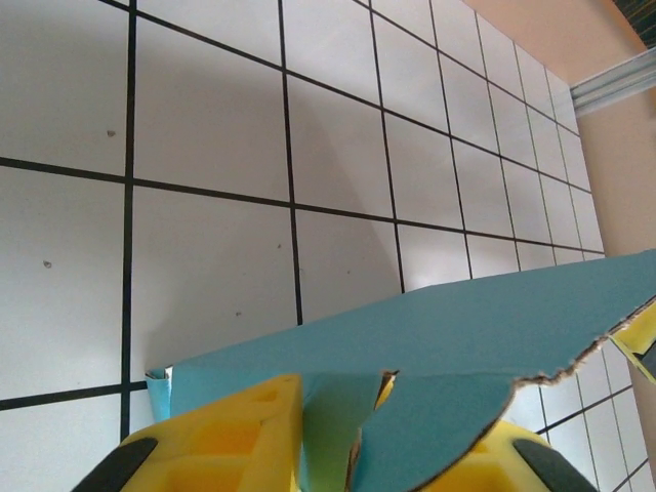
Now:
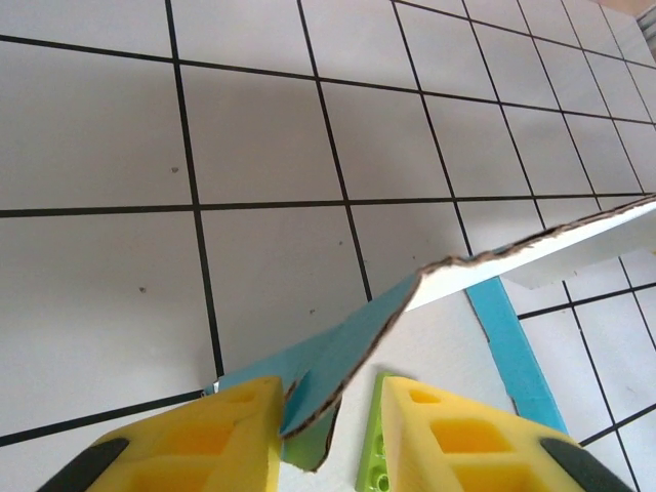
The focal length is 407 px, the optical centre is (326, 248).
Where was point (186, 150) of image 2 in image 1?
[127, 114]
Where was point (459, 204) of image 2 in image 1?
[399, 227]
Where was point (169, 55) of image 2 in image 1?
[126, 3]
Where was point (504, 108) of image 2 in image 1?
[453, 142]
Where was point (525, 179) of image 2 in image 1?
[460, 214]
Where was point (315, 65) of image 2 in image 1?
[284, 54]
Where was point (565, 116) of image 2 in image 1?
[502, 161]
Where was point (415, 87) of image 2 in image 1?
[378, 102]
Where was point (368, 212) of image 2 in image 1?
[312, 219]
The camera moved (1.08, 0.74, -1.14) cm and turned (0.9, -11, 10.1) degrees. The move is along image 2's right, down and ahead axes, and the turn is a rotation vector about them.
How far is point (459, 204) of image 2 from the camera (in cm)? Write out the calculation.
Same point in image 1: (399, 227)
Lens distortion: small
With the camera's turn undone = (399, 227) rotated by (-0.9, 11, -10.1) degrees = (478, 212)
Shift in x = 478 - 459 = 19 px
Pixels from centre = 478 - 326 = 152 px
Depth = (focal length * move right - pixels from centre * move ahead) / shift = (407 * 1.08 - 152 * (-1.14)) / 19 = (439.56 - (-173.28)) / 19 = 612.84 / 19 = 32.3 cm
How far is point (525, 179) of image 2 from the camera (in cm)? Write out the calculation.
Same point in image 1: (460, 214)
Lens distortion: small
With the camera's turn undone = (460, 214) rotated by (-0.9, 11, -10.1) degrees = (544, 186)
Shift in x = 544 - 525 = 19 px
Pixels from centre = 544 - 326 = 218 px
Depth = (focal length * move right - pixels from centre * move ahead) / shift = (407 * 1.08 - 218 * (-1.14)) / 19 = (439.56 - (-248.52)) / 19 = 688.08 / 19 = 36.2 cm
